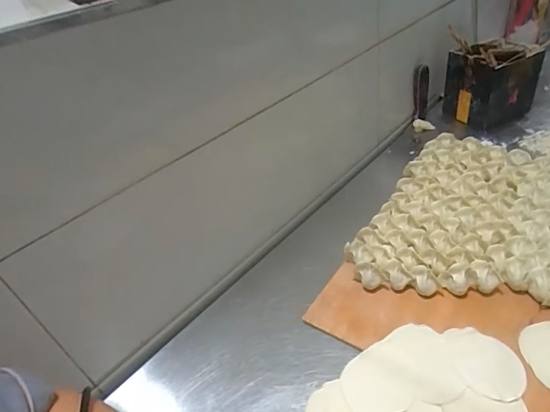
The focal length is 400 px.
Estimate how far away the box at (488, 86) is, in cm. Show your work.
Edges: (444, 84), (537, 84)
Physical size: about 19.3 cm
Size in the image = 537 - 444 = 93 px
Distance from the camera = focal length * physical size / size in the image = 400 * 19.3 / 93 = 83.0 cm
